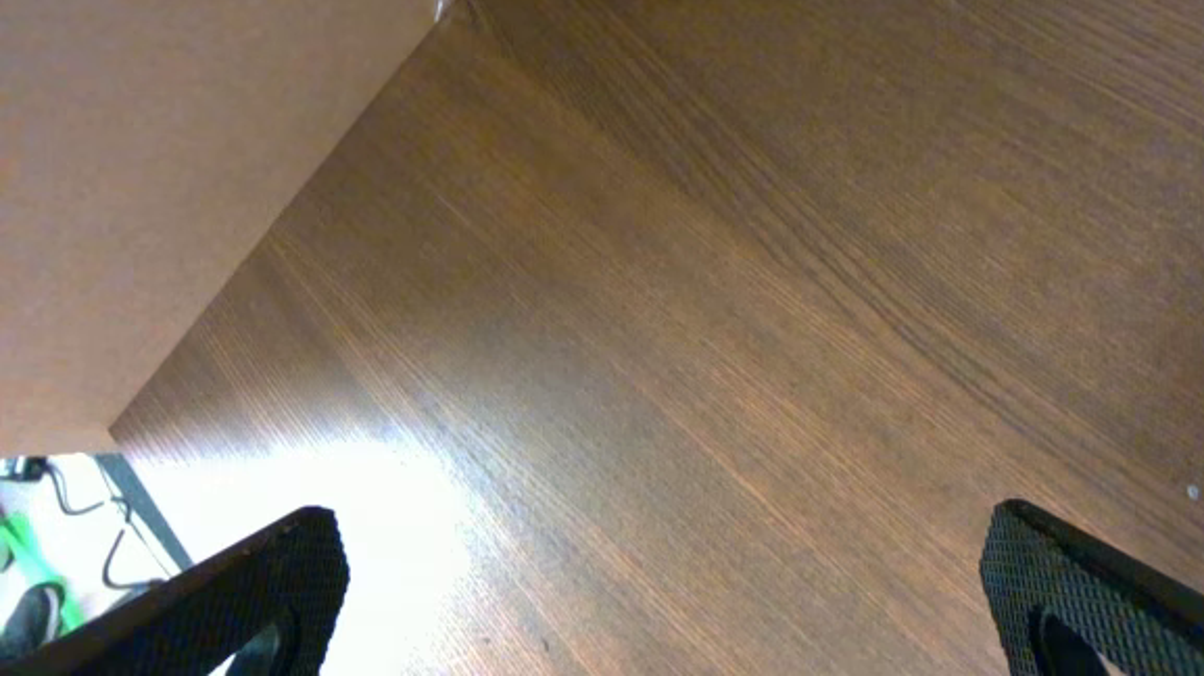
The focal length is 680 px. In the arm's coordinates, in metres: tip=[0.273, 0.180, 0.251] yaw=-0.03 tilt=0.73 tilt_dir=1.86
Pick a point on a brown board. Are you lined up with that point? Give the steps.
Brown board: pixel (170, 115)
Where the gripper would land, going straight down: (810, 486)
Error right in the picture ≈ -0.333 m
Error up in the picture ≈ 0.195 m
Picture right, in the arm's axes = (cos(yaw), sin(yaw)) = (cos(-0.03), sin(-0.03)) = (1.000, -0.030)
Picture up, in the arm's axes = (-sin(yaw), cos(yaw)) = (0.030, 1.000)
Move = error right × picture right + error up × picture up = -0.333 × (1.000, -0.030) + 0.195 × (0.030, 1.000) = (-0.327, 0.205) m
Target = tip + move = (0.273, 0.180) + (-0.327, 0.205) = (-0.054, 0.385) m
Length of the move = √((-0.327)² + 0.205²) = 0.386 m
Lined up (within 0.02 m)? 0.386 ≥ 0.02, so no
